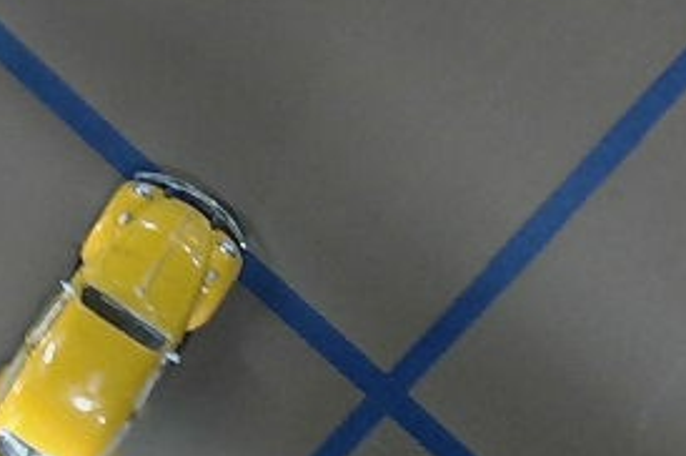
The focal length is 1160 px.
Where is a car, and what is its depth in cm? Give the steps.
Position in the image: (166, 246)
Edges: (41, 312), (152, 385)
Apparent span = sqrt((152 - 41)**2 + (385 - 312)**2) = 133 px
Real span ~ 4.4 cm
Distance = focal length * real span / apparent span = 1160 * 4.4 / 133 = 38.4 cm
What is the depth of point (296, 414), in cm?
40.5
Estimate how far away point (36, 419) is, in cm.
36.0
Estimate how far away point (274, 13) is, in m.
0.39
